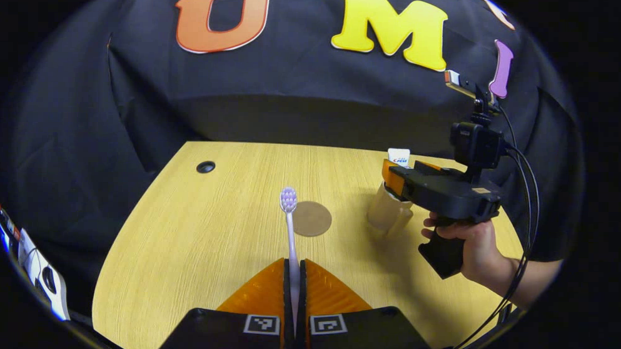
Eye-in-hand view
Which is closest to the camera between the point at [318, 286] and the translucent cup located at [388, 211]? the point at [318, 286]
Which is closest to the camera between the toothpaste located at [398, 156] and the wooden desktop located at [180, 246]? the wooden desktop
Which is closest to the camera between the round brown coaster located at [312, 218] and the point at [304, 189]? the round brown coaster located at [312, 218]
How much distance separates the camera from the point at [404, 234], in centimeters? 36.3 cm
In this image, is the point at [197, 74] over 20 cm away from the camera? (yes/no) yes
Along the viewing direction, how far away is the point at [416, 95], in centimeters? 48.9 cm
